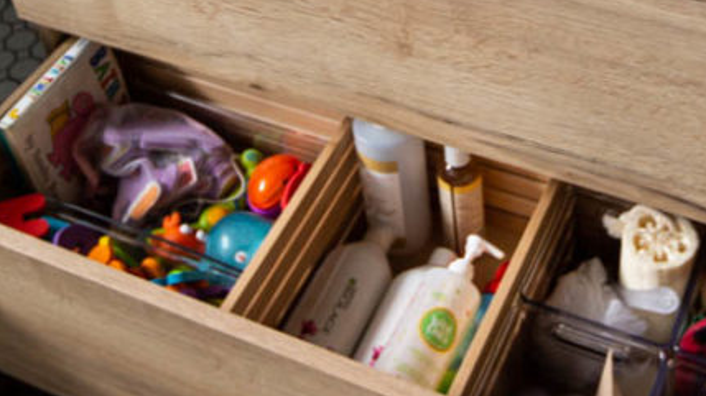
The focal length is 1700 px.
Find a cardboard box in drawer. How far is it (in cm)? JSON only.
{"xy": [61, 117], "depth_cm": 161.6}
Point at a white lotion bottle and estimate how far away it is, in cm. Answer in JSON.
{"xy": [435, 319], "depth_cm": 148.7}
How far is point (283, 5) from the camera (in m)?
1.39
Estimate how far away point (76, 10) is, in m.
1.53
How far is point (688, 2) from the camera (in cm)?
120.6
